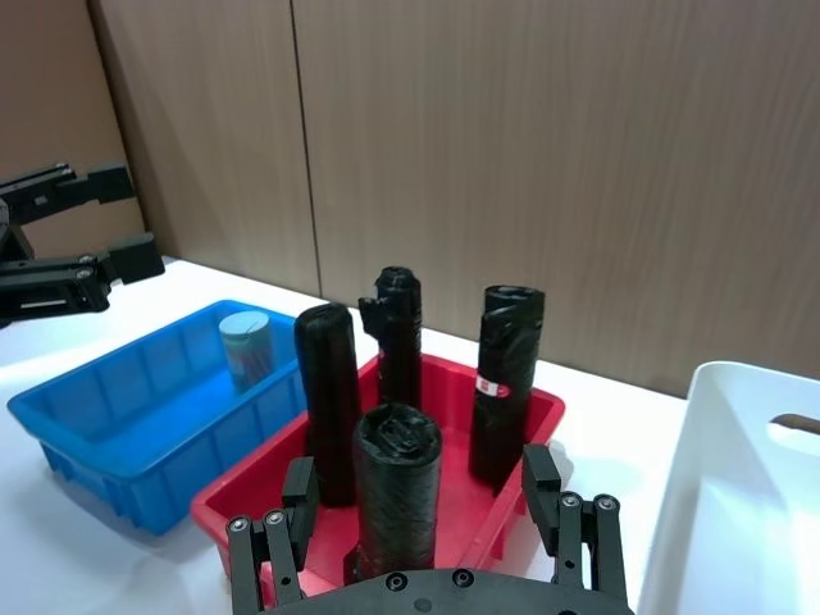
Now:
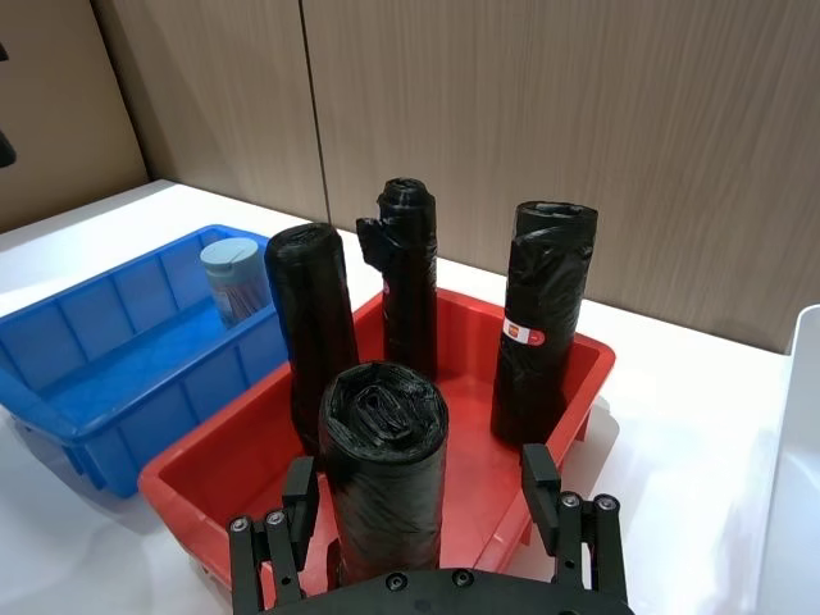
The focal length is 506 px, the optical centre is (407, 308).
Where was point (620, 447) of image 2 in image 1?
[575, 483]
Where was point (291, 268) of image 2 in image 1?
[315, 338]
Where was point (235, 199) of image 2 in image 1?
[234, 274]
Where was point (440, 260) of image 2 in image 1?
[424, 330]
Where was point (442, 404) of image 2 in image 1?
[438, 431]
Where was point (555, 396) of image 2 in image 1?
[519, 439]
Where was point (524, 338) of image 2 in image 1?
[493, 392]
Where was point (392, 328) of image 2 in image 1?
[385, 386]
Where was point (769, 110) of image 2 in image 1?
[672, 215]
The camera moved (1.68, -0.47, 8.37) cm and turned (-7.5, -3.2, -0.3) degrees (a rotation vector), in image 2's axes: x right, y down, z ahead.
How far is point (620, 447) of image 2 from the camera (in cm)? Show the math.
In image 1: (575, 483)
Lens distortion: small
With the camera's turn undone = (575, 483) rotated by (7.5, 3.2, 0.3) degrees = (600, 415)
Shift in y = 415 - 447 = -32 px
Pixels from centre = 415 - 308 = 107 px
Depth = (focal length * move down - pixels from centre * move ahead) / shift = (506 * (-0.47) - 107 * 8.37) / (-32) = (-237.82 - 895.59) / (-32) = -1133.41 / (-32) = 35.4 cm
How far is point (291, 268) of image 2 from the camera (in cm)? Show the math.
In image 1: (315, 338)
Lens distortion: small
With the camera's turn undone = (315, 338) rotated by (7.5, 3.2, 0.3) degrees = (344, 271)
Shift in x = 344 - 291 = 53 px
Pixels from centre = 344 - 407 = -63 px
Depth = (focal length * move right - pixels from centre * move ahead) / shift = (506 * 1.68 - (-63) * 8.37) / 53 = (850.08 - (-527.31)) / 53 = 1377.39 / 53 = 26.0 cm
